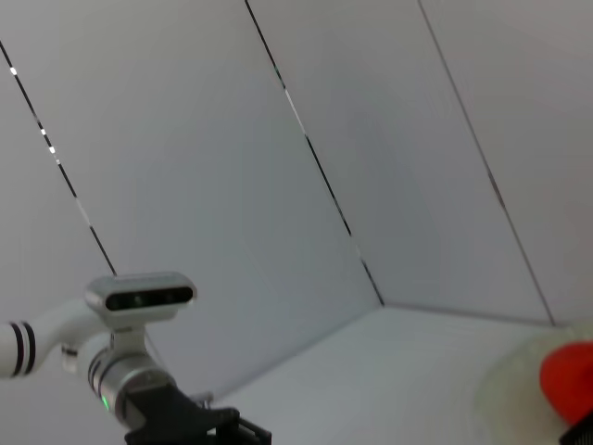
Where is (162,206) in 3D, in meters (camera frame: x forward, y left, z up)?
(0.929, 0.232, 0.029)

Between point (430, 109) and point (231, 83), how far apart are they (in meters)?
0.395

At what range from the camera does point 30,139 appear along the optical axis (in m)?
0.857

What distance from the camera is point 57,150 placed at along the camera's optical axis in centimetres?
87.0

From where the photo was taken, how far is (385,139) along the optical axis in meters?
0.833

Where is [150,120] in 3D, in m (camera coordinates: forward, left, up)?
(0.922, 0.249, 0.168)

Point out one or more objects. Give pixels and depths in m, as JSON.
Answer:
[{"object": "orange", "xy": [571, 380], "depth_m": 0.466}]

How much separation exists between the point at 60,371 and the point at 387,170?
0.590m

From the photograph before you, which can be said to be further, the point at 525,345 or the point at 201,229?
the point at 201,229

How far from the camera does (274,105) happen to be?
1005 mm

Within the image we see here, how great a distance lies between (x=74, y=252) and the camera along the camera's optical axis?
879 millimetres

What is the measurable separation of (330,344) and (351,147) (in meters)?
0.328

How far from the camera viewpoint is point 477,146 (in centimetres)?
68.2

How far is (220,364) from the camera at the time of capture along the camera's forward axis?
0.968 metres

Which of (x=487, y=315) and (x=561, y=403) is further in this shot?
(x=487, y=315)

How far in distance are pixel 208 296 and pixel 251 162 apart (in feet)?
0.800

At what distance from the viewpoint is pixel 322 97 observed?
0.927 m

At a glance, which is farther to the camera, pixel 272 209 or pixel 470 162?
pixel 272 209
